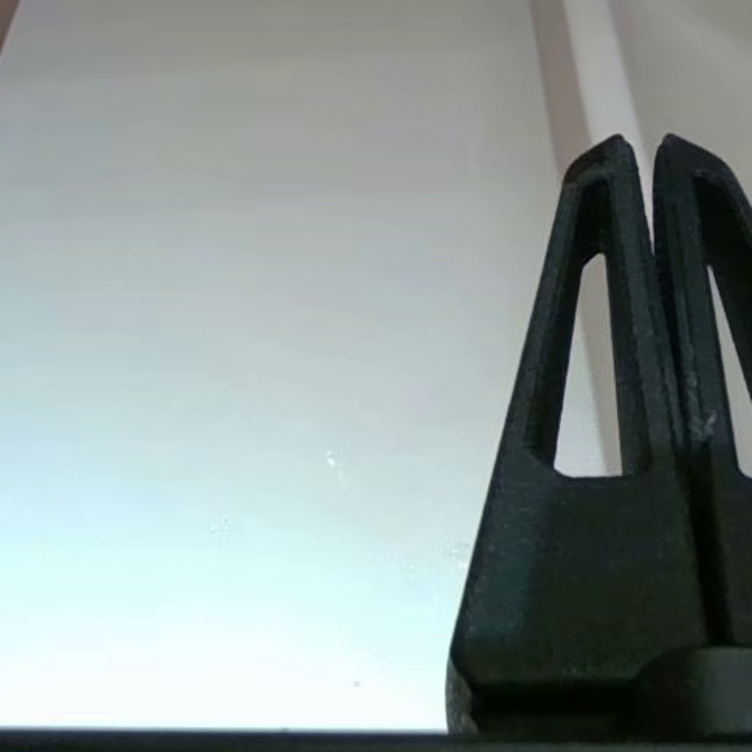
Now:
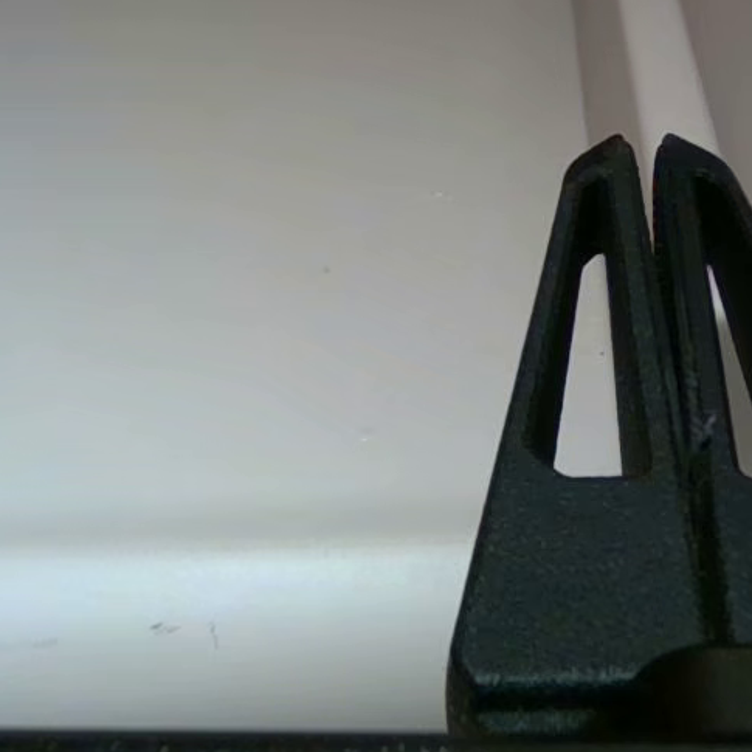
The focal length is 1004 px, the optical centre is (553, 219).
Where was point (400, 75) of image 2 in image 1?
[402, 368]
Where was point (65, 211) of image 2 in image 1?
[74, 603]
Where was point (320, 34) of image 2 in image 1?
[309, 312]
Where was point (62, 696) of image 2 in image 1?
out of view
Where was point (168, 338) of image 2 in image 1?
out of view
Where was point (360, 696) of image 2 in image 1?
out of view
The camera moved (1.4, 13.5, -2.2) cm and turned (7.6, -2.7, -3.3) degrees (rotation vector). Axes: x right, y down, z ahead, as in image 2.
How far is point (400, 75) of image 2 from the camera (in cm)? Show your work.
Match in image 1: (402, 368)
Lens distortion: small
Without the rotation = (402, 368) rotated by (-7.6, 2.7, 3.3) degrees = (434, 498)
Disparity in y = 498 − 75 = 423 px
Pixels from centre = 498 − 219 = 279 px
Depth = (focal length × move down − pixels from centre × move ahead) ÷ disparity = (1004 × 13.5 − 279 × (-2.2)) ÷ 423 = (13554 − (-613.8)) ÷ 423 = 14167.8 ÷ 423 = 33.5 cm
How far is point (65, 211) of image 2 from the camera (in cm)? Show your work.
Match in image 1: (74, 603)
Lens distortion: small
Without the rotation = (74, 603) rotated by (-7.6, 2.7, 3.3) degrees = (78, 725)
Disparity in y = 725 − 211 = 514 px
Pixels from centre = 725 − 219 = 506 px
Depth = (focal length × move down − pixels from centre × move ahead) ÷ disparity = (1004 × 13.5 − 506 × (-2.2)) ÷ 514 = (13554 − (-1113.2)) ÷ 514 = 14667.2 ÷ 514 = 28.5 cm
